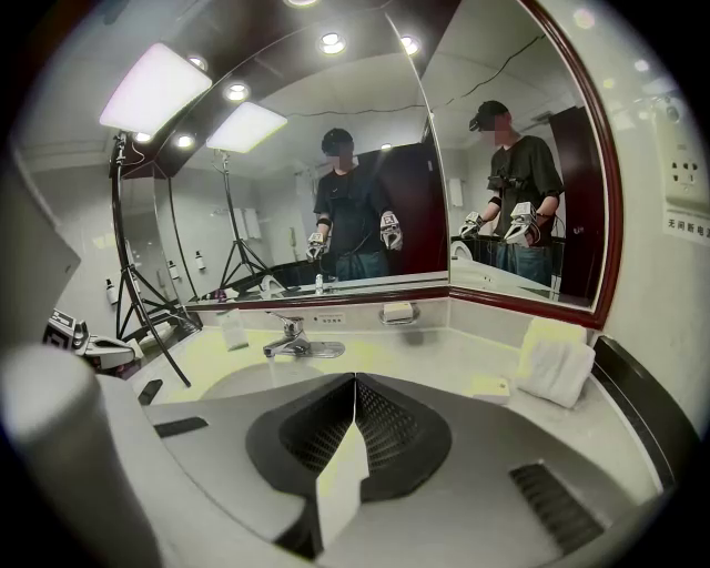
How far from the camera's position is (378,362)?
0.390 metres

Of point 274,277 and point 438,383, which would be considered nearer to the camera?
point 438,383

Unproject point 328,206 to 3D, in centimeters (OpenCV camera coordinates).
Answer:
(-19.7, -56.3, 109.6)

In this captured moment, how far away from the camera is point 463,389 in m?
0.262

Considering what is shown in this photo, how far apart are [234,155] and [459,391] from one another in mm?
2384

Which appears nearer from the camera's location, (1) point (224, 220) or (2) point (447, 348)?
(2) point (447, 348)

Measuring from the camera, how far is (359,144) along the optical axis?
140.5cm

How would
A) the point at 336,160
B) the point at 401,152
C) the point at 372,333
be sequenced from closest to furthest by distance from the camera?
the point at 372,333
the point at 336,160
the point at 401,152

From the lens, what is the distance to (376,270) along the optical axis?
1.179 metres

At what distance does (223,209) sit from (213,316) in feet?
4.243

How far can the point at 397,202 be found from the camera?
4.892ft

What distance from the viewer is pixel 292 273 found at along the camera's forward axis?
210.9 centimetres

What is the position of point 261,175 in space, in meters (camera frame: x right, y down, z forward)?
(-1.205, -1.403, 1.705)

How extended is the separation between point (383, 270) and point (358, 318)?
0.741m

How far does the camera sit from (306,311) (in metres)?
0.539

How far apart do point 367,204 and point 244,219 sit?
1.425 m

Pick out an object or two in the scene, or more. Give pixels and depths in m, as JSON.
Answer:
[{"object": "faucet", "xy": [294, 344], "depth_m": 0.432}]

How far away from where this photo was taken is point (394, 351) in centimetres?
41.7
